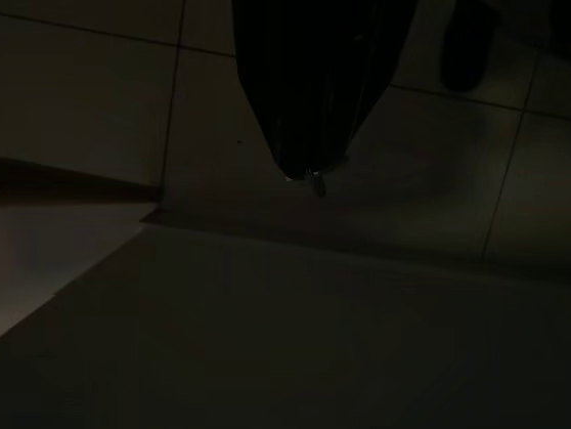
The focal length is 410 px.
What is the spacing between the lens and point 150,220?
624 mm

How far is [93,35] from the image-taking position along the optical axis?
61.8cm

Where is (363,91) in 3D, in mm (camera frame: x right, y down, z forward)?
(15, -23, 76)

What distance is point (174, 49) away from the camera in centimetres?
61.4

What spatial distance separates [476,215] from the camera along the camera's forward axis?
689 millimetres

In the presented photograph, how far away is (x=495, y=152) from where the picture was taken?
2.176ft

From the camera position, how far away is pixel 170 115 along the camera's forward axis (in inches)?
25.01

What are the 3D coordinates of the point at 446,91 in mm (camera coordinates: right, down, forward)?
(250, -190, 632)

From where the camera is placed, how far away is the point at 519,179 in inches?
26.45

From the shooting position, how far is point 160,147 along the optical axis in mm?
635

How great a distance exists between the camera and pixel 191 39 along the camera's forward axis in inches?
24.18

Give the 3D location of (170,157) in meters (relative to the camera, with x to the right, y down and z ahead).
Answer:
(-0.188, -0.093, 0.652)
